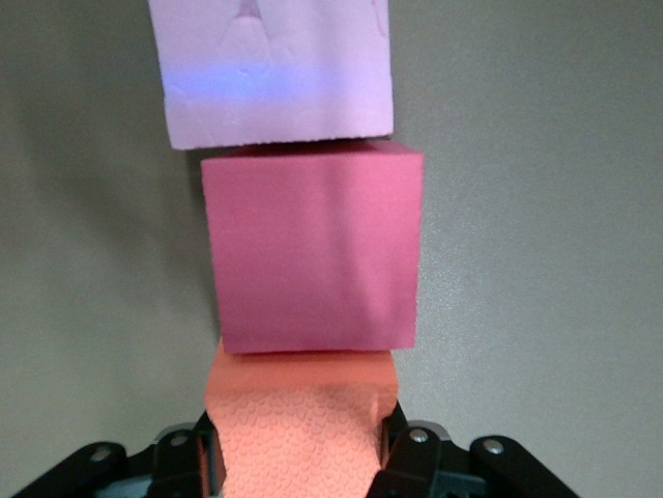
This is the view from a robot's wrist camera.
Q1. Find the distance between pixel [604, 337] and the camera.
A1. 18.7 cm

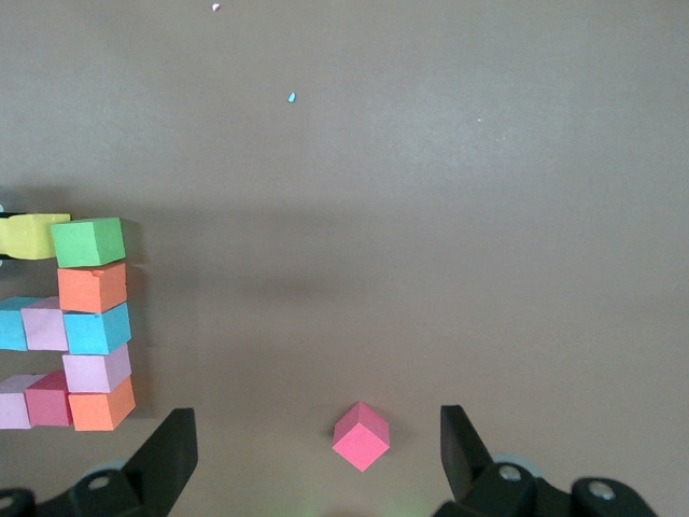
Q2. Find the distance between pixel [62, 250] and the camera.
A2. 55.2 cm

